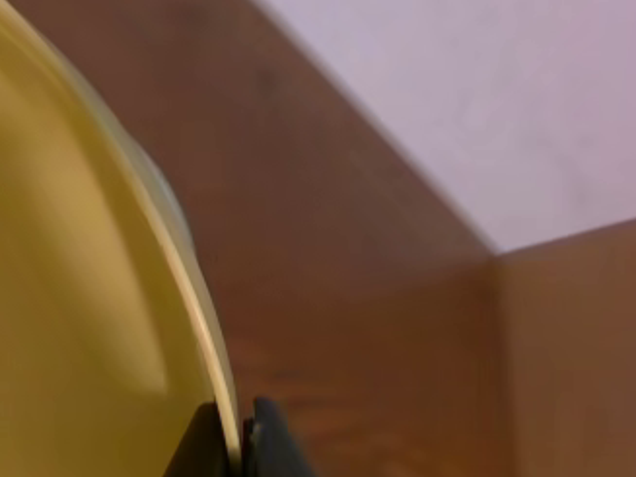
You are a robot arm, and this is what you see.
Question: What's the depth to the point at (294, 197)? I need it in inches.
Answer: 20 inches

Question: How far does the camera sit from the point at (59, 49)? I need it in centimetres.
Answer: 36 centimetres

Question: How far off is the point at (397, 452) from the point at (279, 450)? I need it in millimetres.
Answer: 476 millimetres

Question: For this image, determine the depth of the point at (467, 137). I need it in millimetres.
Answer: 678 millimetres

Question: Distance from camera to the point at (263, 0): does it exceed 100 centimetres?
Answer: No

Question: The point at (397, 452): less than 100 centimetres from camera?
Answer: Yes

